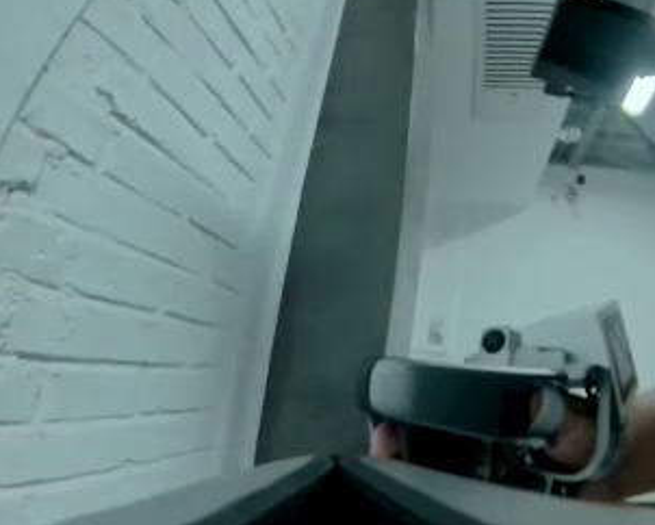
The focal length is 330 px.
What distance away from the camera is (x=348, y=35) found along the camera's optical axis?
0.77 meters

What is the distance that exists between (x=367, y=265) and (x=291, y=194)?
8.19 inches

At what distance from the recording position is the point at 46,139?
23.5 cm

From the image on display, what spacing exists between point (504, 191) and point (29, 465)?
3.21 metres

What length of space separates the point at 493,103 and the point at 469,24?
58.4cm

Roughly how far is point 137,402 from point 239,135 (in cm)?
41.6

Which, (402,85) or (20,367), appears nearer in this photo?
(20,367)

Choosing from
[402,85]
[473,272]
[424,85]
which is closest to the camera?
[402,85]

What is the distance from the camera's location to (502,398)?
12.9 centimetres

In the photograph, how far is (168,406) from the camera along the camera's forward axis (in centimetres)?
37.9

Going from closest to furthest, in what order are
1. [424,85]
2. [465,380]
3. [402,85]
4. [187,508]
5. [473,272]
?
1. [187,508]
2. [465,380]
3. [402,85]
4. [424,85]
5. [473,272]

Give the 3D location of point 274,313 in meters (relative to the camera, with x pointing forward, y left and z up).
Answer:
(0.575, 0.095, -0.091)

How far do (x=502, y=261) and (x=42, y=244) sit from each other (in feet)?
10.42

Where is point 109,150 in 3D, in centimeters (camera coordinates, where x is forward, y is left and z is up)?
(30.1, 22.7, 12.3)

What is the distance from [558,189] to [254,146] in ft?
11.17

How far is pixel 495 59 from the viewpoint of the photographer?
61.07 inches

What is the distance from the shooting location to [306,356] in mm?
535

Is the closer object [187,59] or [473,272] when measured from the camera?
[187,59]

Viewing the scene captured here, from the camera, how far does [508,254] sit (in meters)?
2.82

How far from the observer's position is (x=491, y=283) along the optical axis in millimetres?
2784

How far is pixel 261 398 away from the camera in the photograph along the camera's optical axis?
533 millimetres

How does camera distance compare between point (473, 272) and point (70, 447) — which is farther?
point (473, 272)

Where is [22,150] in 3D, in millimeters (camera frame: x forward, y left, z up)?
(215, 259, 104)
